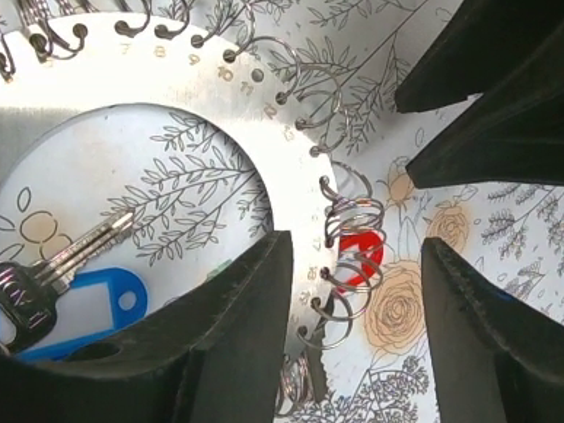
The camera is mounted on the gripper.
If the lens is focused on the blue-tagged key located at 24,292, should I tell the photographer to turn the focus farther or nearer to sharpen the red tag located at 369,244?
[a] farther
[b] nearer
[a] farther
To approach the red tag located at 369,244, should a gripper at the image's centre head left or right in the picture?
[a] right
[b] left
[a] right
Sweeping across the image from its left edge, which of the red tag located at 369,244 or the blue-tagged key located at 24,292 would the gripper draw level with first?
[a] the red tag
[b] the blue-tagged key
[b] the blue-tagged key
